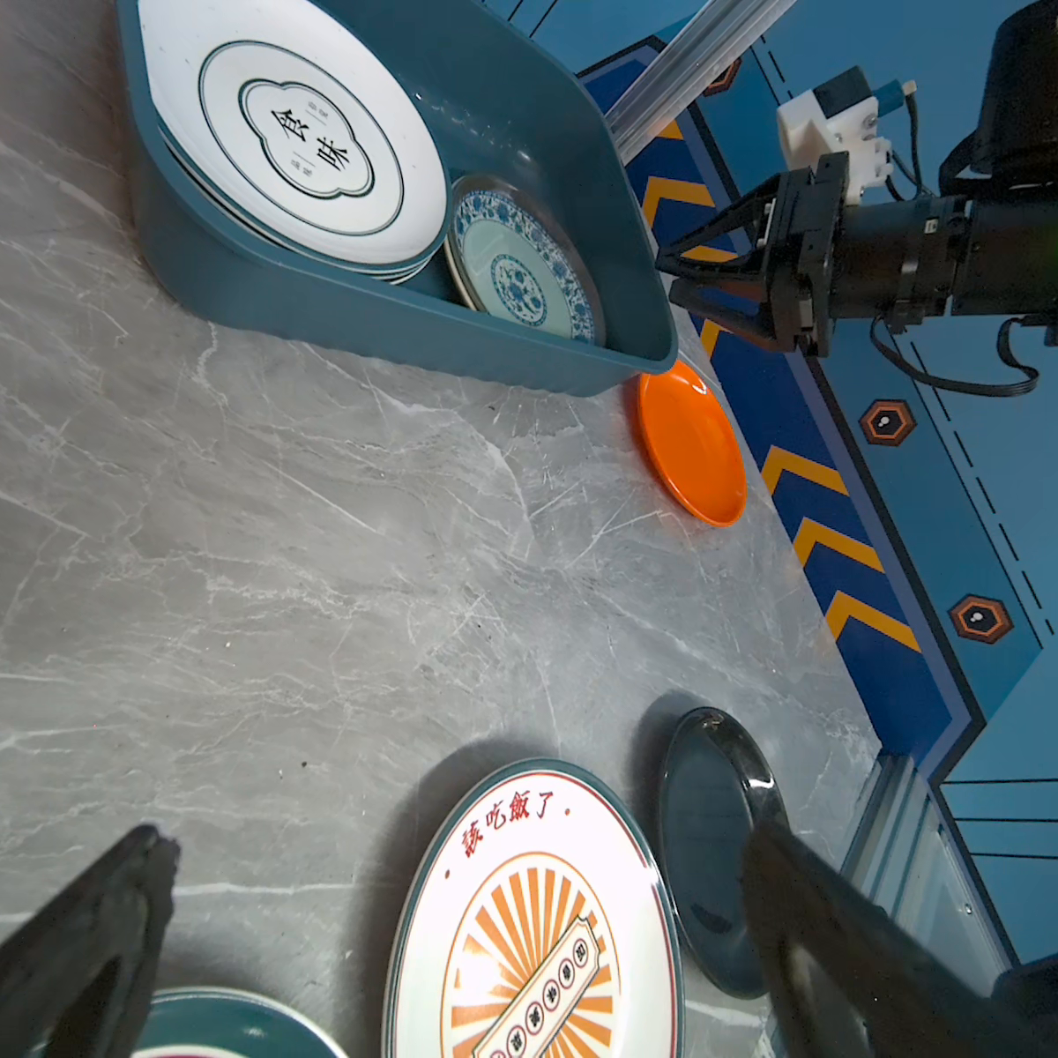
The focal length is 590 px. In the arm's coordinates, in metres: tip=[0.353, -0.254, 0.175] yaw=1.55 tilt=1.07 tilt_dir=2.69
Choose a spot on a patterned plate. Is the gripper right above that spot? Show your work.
Patterned plate: at (535, 960)
Spot straight below the gripper: (176, 847)
Offset right in the image ≈ 0.168 m
Offset up in the image ≈ -0.049 m
Image right, in the arm's axes = (cos(yaw), sin(yaw)) = (cos(1.55), sin(1.55)) = (0.021, 1.000)
Image up, in the arm's axes = (-sin(yaw), cos(yaw)) = (-1.000, 0.021)
Move = offset right × image right + offset up × image up = 0.168 × (0.021, 1.000) + (-0.049) × (-1.000, 0.021) = (0.053, 0.167) m
Target = tip + move = (0.353, -0.254) + (0.053, 0.167) = (0.406, -0.087) m
Length of the move = √(0.053² + 0.167²) = 0.175 m
Lined up (within 0.02 m)? 0.175 ≥ 0.02, so no
